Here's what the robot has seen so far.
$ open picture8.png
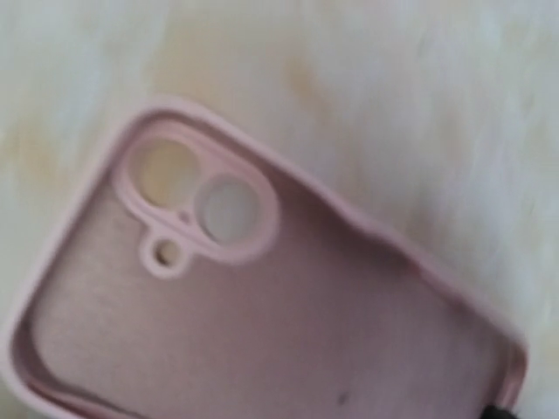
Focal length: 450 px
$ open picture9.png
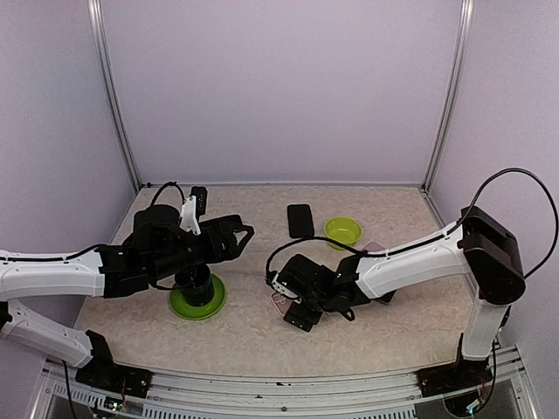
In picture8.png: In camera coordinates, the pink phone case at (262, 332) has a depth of 0.107 meters.
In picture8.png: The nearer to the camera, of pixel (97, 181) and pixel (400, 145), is pixel (97, 181).
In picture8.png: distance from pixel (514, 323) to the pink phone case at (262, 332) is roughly 0.104 meters
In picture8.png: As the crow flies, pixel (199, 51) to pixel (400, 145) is 0.065 meters.
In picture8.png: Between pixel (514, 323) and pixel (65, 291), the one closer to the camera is pixel (65, 291).
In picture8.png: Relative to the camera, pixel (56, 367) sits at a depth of 0.090 meters.
